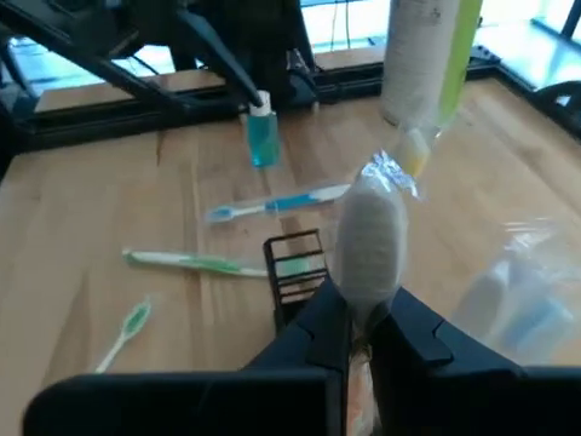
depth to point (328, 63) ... 663 millimeters.
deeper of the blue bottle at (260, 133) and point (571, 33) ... Point (571, 33).
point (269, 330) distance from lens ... 334 millimeters.
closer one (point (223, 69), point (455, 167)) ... Point (223, 69).
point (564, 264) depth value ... 353 millimeters.
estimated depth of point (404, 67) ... 477 millimeters.
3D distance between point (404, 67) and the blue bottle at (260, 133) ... 198 millimeters.
